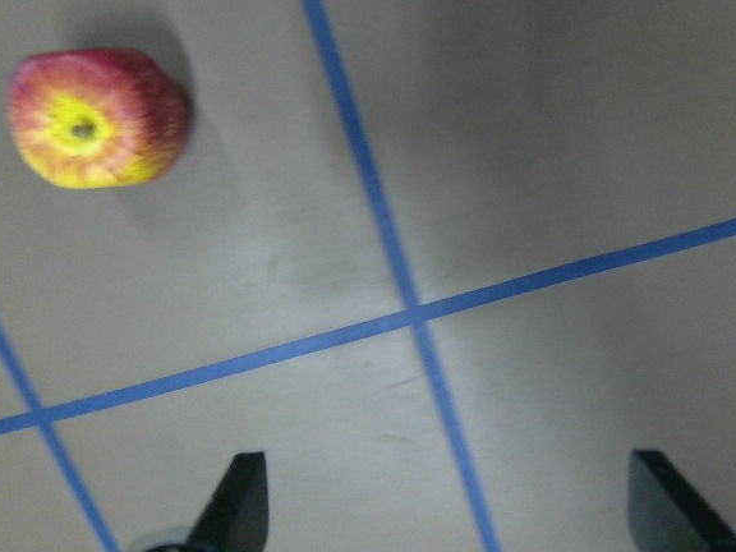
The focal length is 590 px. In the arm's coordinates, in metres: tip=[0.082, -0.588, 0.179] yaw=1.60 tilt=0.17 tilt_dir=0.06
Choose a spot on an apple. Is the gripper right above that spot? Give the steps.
Apple: pixel (99, 118)
Going straight down, the gripper lands at: (424, 261)
Error right in the picture: about -0.143 m
Error up in the picture: about 0.085 m
Picture right, in the arm's axes = (cos(yaw), sin(yaw)) = (cos(1.60), sin(1.60)) = (-0.029, 1.000)
Picture up, in the arm's axes = (-sin(yaw), cos(yaw)) = (-1.000, -0.029)
Move = error right * picture right + error up * picture up = -0.143 * (-0.029, 1.000) + 0.085 * (-1.000, -0.029) = (-0.081, -0.145) m
Target = tip + move = (0.082, -0.588) + (-0.081, -0.145) = (0.001, -0.733) m
Distance to move = sqrt((-0.081)^2 + (-0.145)^2) = 0.166 m
Lined up (within 0.02 m)? 0.166 >= 0.02, so no
